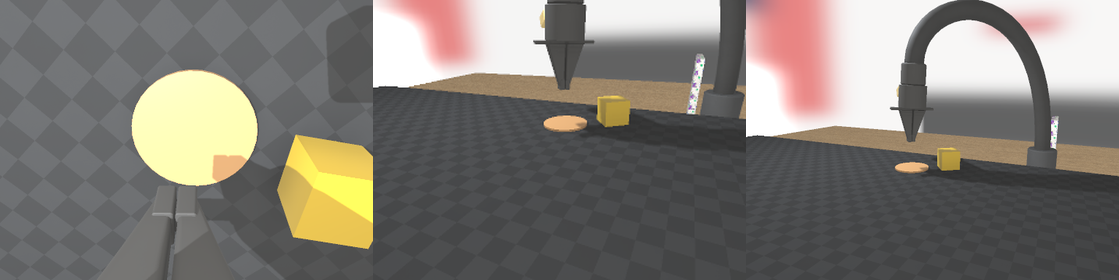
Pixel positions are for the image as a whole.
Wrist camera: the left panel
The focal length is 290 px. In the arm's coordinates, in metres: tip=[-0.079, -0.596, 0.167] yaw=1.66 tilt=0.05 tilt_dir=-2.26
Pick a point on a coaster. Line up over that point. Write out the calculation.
Coaster: at (194, 127)
Where the gripper would land: (188, 138)
Offset right in the picture ≈ 0.004 m
Offset up in the picture ≈ 0.009 m
Picture right, in the arm's axes = (cos(yaw), sin(yaw)) = (cos(1.66), sin(1.66)) = (-0.089, 0.996)
Picture up, in the arm's axes = (-sin(yaw), cos(yaw)) = (-0.996, -0.089)
Move = offset right × picture right + offset up × picture up = 0.004 × (-0.089, 0.996) + 0.009 × (-0.996, -0.089) = (-0.009, 0.003) m
New position = tip + move = (-0.079, -0.596) + (-0.009, 0.003) = (-0.088, -0.593) m
Length of the move = √((-0.009)² + 0.003²) = 0.009 m
Lined up to begin with (within 0.02 m)? 0.009 < 0.02, so yes
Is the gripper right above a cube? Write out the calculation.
Cube: at (336, 192)
Where the gripper would land: (188, 138)
Offset right in the picture ≈ 0.088 m
Offset up in the picture ≈ -0.010 m
Picture right, in the arm's axes = (cos(yaw), sin(yaw)) = (cos(1.66), sin(1.66)) = (-0.089, 0.996)
Picture up, in the arm's axes = (-sin(yaw), cos(yaw)) = (-0.996, -0.089)
Move = offset right × picture right + offset up × picture up = 0.088 × (-0.089, 0.996) + (-0.010) × (-0.996, -0.089) = (0.002, 0.089) m
New position = tip + move = (-0.079, -0.596) + (0.002, 0.089) = (-0.077, -0.507) m
Length of the move = √(0.002² + 0.089²) = 0.089 m
Lined up (within 0.02 m)? 0.089 ≥ 0.02, so no
